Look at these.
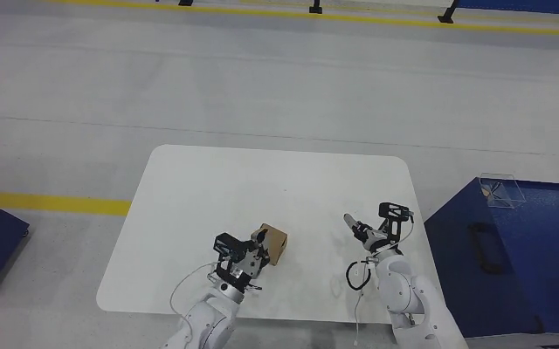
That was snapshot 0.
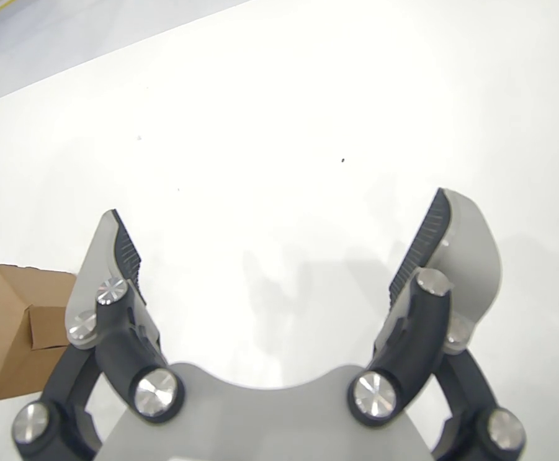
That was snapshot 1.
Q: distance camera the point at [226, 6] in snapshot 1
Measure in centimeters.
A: 138.4 cm
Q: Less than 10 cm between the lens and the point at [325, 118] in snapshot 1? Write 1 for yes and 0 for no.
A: 0
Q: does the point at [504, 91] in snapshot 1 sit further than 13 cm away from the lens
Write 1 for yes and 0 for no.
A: 1
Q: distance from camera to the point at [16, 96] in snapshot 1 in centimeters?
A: 48.7 cm
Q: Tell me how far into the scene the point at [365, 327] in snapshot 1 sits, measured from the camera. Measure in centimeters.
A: 22.4 cm
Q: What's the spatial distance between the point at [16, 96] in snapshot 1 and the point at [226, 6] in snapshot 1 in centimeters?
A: 129.3 cm
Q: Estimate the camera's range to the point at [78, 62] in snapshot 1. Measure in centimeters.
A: 168.6 cm
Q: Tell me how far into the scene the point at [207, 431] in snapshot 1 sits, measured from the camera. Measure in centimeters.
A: 5.6 cm
